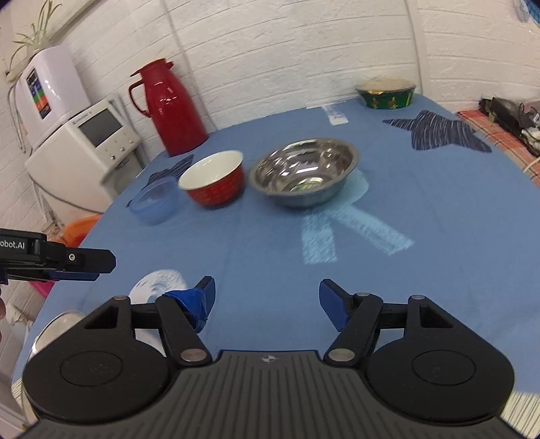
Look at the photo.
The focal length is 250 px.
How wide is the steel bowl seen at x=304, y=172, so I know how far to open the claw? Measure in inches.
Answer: 5.2in.
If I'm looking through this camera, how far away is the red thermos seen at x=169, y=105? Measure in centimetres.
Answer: 62.0cm.
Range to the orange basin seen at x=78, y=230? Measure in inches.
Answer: 30.4in.
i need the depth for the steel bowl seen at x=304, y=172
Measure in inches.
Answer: 14.1in.
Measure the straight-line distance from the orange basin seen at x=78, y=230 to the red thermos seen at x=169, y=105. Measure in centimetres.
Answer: 61.2cm.
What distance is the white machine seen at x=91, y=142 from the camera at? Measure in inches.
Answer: 23.3in.
